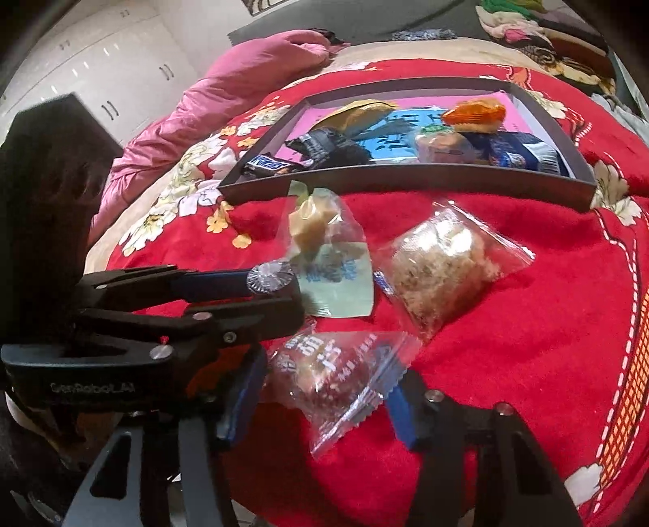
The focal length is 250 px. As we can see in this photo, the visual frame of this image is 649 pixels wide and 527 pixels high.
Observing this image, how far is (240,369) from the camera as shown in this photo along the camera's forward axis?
0.092 m

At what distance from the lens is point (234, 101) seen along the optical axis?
57.7cm

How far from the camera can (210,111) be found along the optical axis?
549 mm

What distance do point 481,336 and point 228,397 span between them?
109 mm

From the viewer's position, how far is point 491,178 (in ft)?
0.347

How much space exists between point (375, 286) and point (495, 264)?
65mm

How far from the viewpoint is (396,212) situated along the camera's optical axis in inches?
5.41

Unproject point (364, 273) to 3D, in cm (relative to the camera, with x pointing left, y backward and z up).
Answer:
(-2.3, -13.4, 0.5)

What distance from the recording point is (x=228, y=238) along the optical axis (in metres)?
0.204

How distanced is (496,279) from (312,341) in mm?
94

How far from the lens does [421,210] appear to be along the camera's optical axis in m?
0.132

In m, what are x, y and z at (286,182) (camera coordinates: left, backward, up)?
(0.025, -0.168, 0.073)

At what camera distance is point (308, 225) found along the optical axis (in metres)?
0.138

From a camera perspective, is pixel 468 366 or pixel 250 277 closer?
pixel 468 366

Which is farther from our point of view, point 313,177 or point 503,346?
point 313,177

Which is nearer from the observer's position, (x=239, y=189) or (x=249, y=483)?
(x=249, y=483)

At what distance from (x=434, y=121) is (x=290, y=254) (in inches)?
7.90
